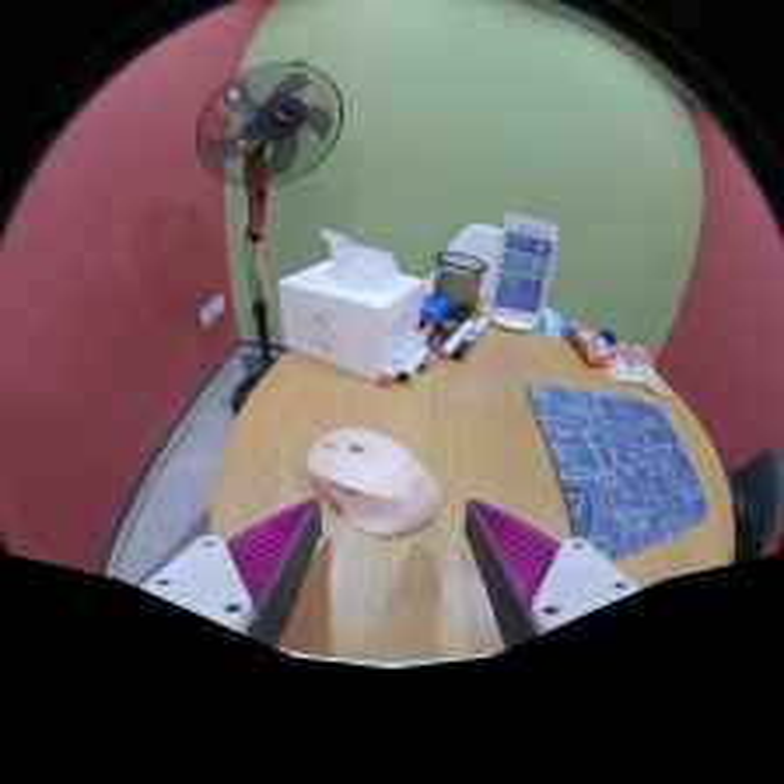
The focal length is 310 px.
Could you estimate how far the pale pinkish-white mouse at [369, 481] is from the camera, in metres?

0.205 metres

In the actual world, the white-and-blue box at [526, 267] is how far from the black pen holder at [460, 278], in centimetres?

11.9 centimetres

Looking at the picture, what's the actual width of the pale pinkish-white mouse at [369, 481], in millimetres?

67 millimetres

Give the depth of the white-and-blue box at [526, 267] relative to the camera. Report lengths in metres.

0.443 metres

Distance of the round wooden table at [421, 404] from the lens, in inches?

13.1 inches

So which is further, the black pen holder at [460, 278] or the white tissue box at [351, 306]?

The black pen holder

